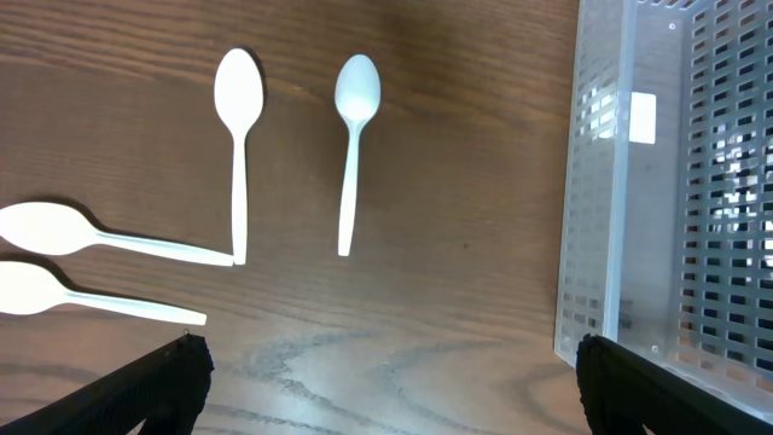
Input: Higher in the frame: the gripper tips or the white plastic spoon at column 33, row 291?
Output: The white plastic spoon at column 33, row 291
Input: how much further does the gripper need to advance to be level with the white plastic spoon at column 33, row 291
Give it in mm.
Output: Approx. 165 millimetres
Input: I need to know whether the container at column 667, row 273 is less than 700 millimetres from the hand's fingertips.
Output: Yes
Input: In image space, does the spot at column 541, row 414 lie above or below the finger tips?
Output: Below
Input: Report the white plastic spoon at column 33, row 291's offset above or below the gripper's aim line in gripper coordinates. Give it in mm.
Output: Down: 105 millimetres
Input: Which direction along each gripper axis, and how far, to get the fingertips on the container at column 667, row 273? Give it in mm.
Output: Right: 244 millimetres, down: 122 millimetres and forward: 215 millimetres
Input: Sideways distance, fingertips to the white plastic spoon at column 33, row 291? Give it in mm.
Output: Left: 266 millimetres
